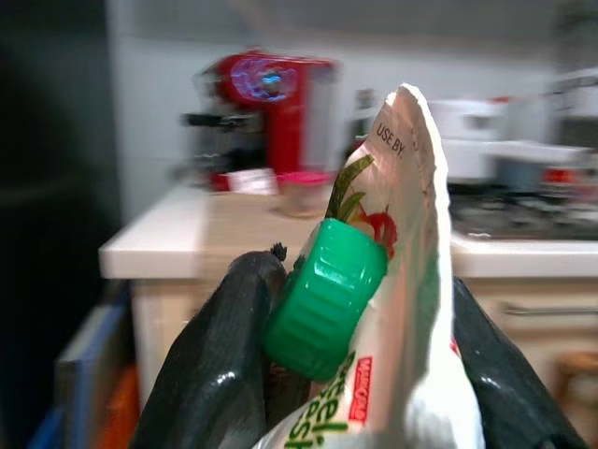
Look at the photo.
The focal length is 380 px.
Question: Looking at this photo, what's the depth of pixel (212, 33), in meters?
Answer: 0.853 meters

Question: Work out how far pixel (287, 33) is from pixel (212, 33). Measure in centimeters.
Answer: 16.9 centimeters

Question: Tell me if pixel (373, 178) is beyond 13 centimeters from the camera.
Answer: no

